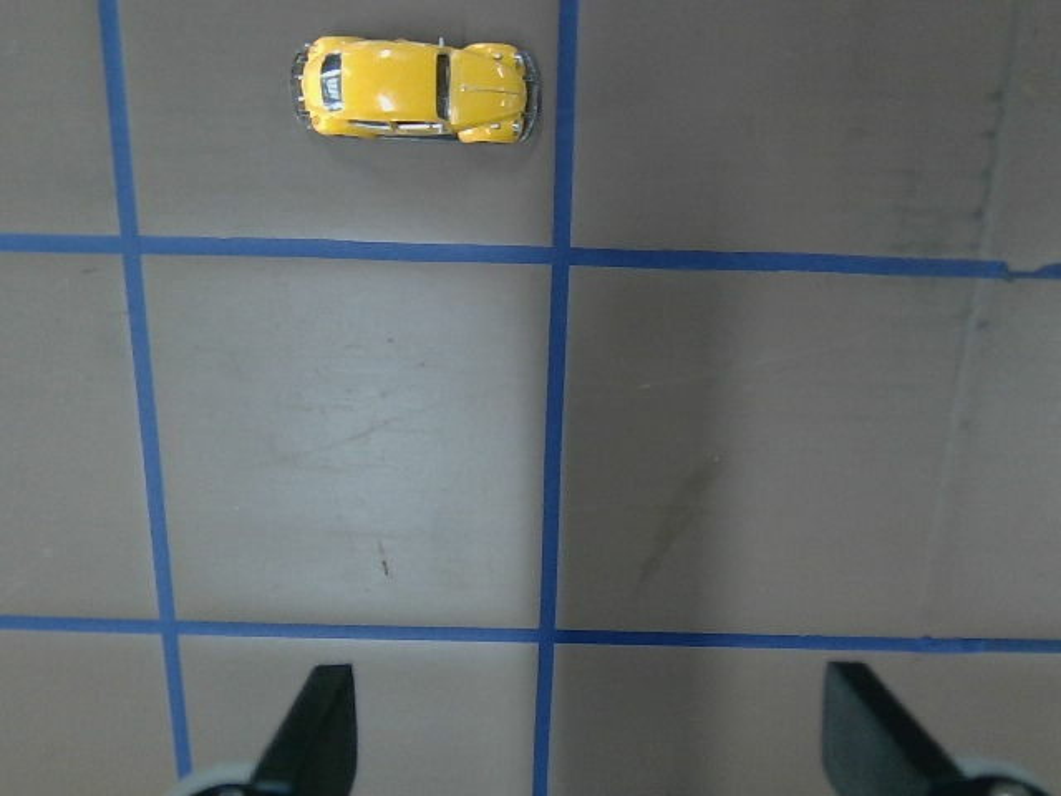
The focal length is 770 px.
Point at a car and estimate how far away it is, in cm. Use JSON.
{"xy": [355, 87], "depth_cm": 37.4}
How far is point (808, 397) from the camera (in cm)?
45.5
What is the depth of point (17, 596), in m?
0.486
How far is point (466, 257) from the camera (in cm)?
43.4
